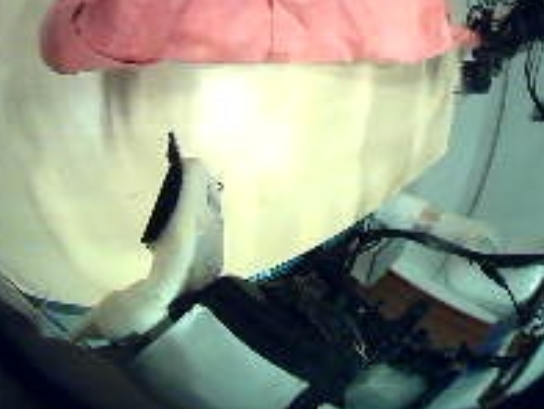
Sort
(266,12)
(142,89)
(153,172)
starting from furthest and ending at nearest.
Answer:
(153,172) > (142,89) > (266,12)

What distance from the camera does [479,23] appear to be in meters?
0.173

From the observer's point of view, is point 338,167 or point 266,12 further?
point 338,167

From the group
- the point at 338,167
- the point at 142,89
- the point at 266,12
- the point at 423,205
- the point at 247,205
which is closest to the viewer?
the point at 266,12

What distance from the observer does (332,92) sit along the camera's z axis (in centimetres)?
22.4

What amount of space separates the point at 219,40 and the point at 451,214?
548mm

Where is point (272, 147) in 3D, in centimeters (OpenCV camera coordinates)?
(0.0, -6.1, 23.0)

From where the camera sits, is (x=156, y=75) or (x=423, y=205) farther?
(x=423, y=205)

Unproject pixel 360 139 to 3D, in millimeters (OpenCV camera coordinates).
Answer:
(136, -90, 300)

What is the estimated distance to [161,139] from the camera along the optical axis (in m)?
0.172

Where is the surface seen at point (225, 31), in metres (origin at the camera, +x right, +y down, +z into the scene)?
(-0.041, -0.125, 0.120)

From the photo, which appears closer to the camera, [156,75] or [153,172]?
[156,75]

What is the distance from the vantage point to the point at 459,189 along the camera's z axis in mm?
996

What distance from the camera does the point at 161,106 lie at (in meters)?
0.154

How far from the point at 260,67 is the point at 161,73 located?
93 millimetres

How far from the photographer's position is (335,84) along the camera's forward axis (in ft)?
0.721

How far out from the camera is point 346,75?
21.9 cm

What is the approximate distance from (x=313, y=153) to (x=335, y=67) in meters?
0.114

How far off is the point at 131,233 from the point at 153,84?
6.27 inches

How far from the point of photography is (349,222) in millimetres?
414

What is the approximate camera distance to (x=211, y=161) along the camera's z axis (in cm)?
20.7

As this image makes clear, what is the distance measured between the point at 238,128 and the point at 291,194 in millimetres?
122

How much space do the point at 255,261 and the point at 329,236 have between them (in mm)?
144
